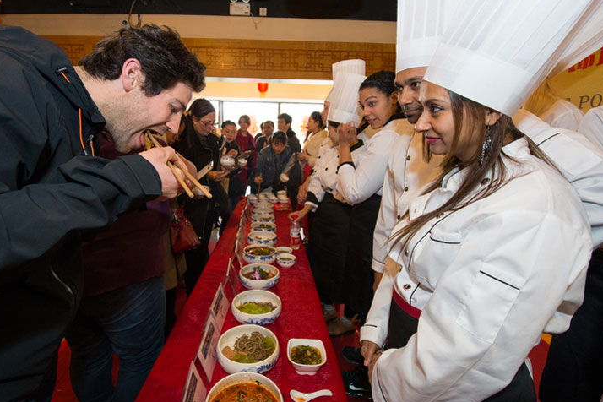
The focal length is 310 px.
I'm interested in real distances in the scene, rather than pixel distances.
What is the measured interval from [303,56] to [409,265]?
4549 millimetres

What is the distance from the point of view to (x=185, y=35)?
4.47 m

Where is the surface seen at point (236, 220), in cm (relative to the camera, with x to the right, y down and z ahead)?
(-68, 20, 317)

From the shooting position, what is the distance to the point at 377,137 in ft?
6.61

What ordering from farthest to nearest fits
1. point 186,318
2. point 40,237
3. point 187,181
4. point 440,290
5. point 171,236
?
point 171,236 → point 186,318 → point 187,181 → point 440,290 → point 40,237

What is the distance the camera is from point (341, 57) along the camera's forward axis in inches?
188

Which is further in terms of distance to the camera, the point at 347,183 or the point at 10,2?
the point at 10,2

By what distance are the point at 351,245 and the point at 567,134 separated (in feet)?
4.82

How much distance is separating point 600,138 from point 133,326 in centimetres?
214

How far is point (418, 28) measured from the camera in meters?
1.40

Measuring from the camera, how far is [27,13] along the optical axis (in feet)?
13.9

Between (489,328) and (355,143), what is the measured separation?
6.06ft

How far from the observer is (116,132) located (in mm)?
999

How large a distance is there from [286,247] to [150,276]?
40.1 inches

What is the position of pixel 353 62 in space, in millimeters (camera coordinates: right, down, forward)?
(446, -1225, 2751)

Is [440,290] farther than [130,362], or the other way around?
[130,362]

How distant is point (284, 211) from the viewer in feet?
11.6

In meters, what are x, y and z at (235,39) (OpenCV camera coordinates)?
(-1.03, -2.48, 4.59)

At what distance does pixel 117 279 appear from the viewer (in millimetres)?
1259

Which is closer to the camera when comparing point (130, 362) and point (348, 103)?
point (130, 362)

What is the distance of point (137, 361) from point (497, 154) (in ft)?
5.20

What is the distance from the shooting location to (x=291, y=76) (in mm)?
4835

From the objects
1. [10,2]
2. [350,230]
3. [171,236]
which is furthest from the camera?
[10,2]
